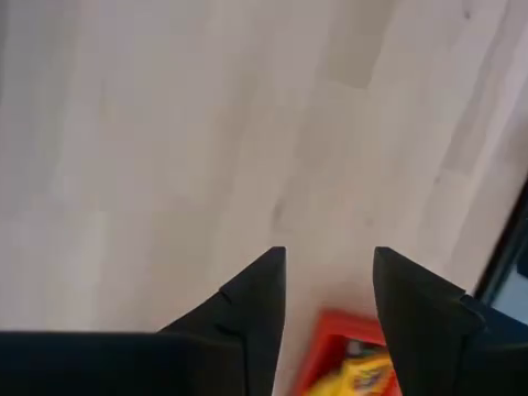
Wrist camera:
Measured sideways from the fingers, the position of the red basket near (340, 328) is 3.1 cm right.
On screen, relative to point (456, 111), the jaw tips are lower.
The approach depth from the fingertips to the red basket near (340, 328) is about 17.7 cm.
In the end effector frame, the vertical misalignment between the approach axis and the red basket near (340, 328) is 17.1 cm down.
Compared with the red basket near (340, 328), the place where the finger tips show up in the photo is higher.
